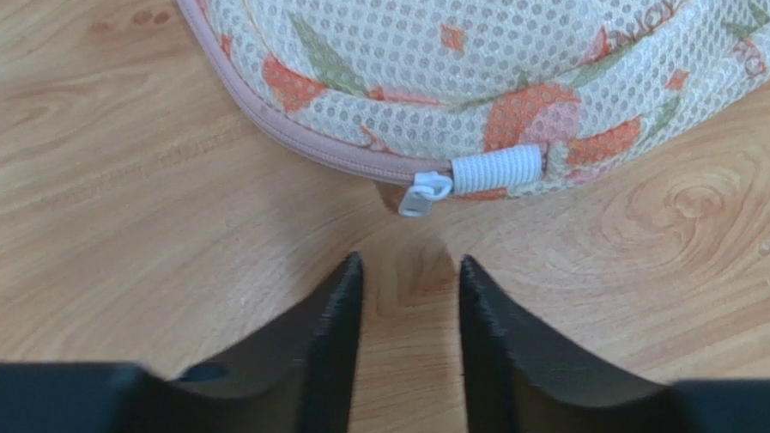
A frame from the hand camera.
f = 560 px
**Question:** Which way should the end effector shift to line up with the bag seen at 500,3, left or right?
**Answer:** right

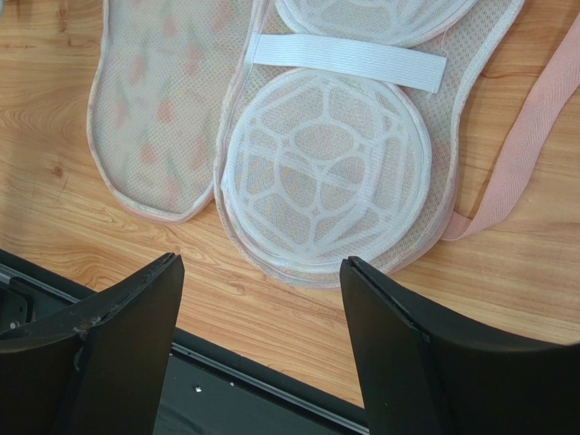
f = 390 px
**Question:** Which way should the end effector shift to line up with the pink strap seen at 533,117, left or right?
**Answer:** right

